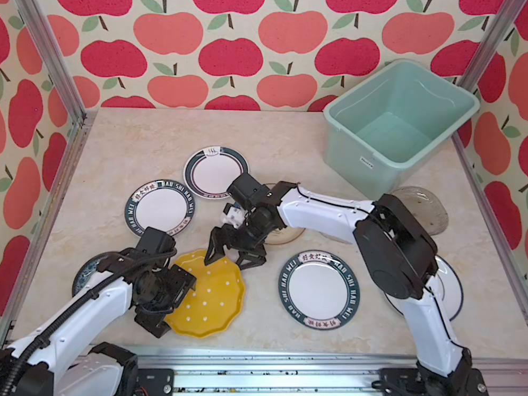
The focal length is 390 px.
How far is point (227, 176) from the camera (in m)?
1.090
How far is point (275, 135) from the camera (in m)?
1.191
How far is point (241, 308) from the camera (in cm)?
83.8
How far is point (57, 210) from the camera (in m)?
1.033
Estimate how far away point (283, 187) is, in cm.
73.9
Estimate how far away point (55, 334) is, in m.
0.477
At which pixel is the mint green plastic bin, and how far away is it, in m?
(372, 135), 1.192 m
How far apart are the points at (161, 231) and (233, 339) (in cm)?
30.2
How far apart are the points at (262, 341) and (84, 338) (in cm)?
42.9
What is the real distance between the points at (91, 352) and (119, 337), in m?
0.171
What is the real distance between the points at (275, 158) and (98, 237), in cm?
51.7
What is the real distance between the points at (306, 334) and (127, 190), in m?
0.579
